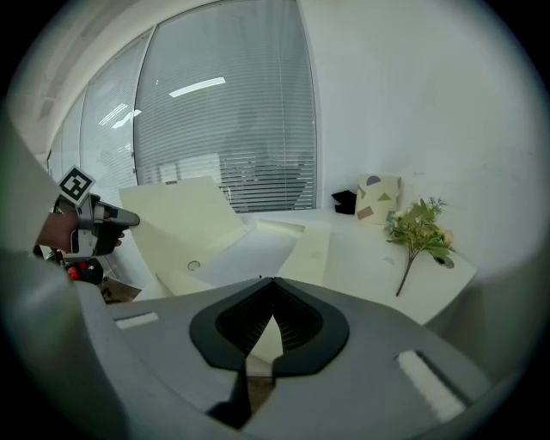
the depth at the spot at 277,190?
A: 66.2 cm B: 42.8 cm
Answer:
A: 66.2 cm
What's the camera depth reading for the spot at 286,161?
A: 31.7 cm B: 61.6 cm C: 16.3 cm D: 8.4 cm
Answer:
B: 61.6 cm
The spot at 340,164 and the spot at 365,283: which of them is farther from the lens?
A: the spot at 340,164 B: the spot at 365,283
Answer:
A: the spot at 340,164
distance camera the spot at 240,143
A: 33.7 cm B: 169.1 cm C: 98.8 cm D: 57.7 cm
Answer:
D: 57.7 cm
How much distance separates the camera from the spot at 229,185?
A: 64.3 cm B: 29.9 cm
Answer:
A: 64.3 cm
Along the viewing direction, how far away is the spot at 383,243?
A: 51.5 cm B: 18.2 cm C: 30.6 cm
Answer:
C: 30.6 cm
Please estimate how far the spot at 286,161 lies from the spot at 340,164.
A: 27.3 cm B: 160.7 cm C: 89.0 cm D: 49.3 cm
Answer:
A: 27.3 cm
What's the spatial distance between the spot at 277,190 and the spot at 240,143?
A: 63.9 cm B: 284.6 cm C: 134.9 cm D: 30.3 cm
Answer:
D: 30.3 cm
